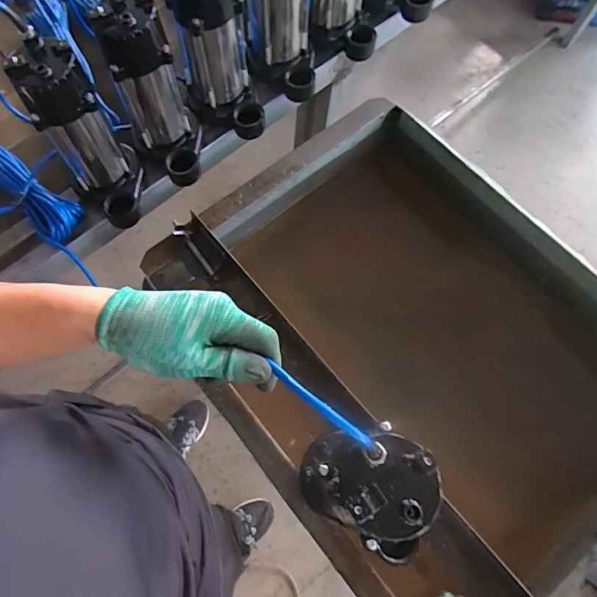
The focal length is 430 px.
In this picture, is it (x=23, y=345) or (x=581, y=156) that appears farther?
(x=581, y=156)

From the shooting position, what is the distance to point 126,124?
0.75 meters

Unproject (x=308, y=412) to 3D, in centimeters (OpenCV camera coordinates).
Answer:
(1.1, 18.2, 67.4)

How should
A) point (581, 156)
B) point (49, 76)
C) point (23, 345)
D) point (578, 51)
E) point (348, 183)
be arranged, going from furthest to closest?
point (578, 51) > point (581, 156) > point (348, 183) > point (49, 76) > point (23, 345)

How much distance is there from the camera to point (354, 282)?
2.849 feet

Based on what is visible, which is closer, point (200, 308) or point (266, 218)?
point (200, 308)

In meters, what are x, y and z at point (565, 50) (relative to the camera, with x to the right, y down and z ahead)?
(1.145, -1.076, 2.097)

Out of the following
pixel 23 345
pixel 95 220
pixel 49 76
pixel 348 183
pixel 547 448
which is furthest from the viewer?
pixel 348 183

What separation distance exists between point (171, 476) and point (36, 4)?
3.187 feet

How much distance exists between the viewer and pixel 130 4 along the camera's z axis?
1.878ft

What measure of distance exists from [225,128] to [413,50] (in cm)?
147.4

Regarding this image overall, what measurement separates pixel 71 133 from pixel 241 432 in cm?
49.4

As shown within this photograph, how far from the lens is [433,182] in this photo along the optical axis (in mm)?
861

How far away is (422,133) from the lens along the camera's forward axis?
85.0cm

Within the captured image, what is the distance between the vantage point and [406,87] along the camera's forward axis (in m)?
1.91

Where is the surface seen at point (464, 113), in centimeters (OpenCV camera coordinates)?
(67.5, -76.4, 193.7)

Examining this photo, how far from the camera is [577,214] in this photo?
5.763ft

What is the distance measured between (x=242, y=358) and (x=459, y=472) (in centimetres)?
65.1

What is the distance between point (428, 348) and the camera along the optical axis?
87.8 cm

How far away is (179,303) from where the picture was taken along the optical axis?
0.32 m

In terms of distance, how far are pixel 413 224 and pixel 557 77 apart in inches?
65.85

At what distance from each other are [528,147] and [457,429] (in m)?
1.47
